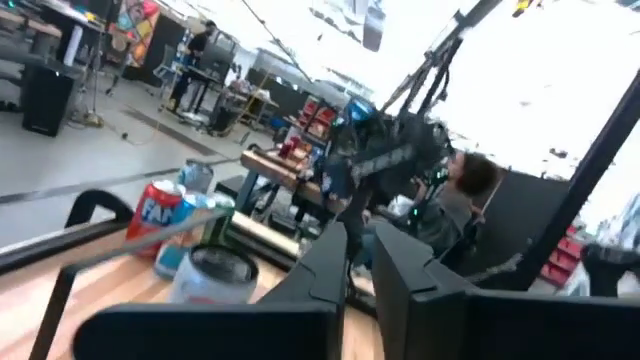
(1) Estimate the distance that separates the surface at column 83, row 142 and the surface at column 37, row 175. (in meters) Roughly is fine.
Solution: Approx. 1.01 meters.
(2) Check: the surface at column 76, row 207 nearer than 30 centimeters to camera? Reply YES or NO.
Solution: NO.
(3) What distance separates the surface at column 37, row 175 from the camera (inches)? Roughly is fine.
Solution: Approx. 91 inches.
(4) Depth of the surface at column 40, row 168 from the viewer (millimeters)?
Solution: Approx. 2404 millimeters.
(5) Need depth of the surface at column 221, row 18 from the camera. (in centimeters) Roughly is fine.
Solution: Approx. 520 centimeters.
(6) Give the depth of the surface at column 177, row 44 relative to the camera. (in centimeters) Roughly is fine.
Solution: Approx. 541 centimeters.
